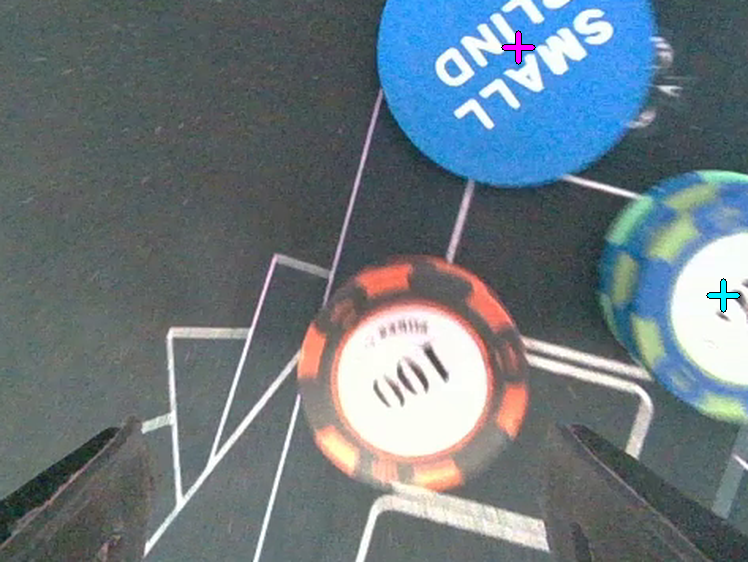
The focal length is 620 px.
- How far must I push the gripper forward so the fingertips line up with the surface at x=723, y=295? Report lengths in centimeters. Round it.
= 2
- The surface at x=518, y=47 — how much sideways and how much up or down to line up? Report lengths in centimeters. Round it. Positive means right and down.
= +3, -5
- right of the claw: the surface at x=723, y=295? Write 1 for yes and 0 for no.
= 1
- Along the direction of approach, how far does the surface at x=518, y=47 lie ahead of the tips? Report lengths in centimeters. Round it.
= 4
